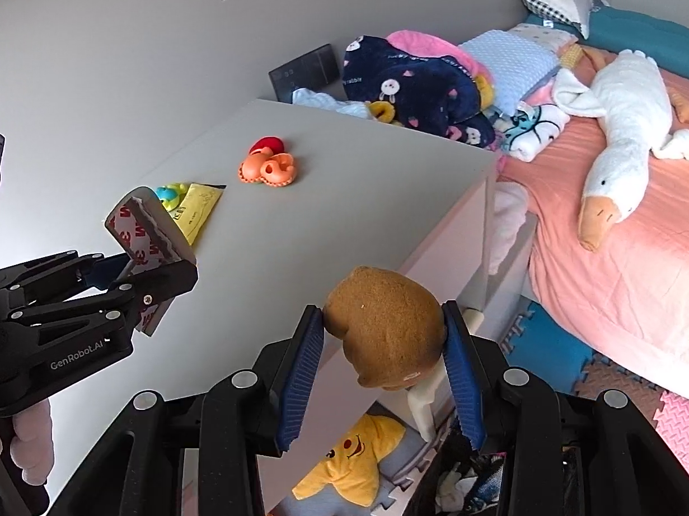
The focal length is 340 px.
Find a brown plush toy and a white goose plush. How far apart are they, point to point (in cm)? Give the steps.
Brown plush toy: at (388, 322), depth ≈ 9.9 cm
White goose plush: at (628, 98), depth ≈ 68.8 cm
Offset across the image ≈ 75.0 cm
Depth offset = 68.8 - 9.9 = 58.9 cm
Straight-line distance = sqrt(offset across the image^2 + depth offset^2) = sqrt(75.0^2 + 58.9^2) = 95.4 cm
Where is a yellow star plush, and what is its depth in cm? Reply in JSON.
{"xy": [348, 466], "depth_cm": 69.0}
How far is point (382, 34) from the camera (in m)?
0.802
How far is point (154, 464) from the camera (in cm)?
4.5
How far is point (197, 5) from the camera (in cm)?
43.9
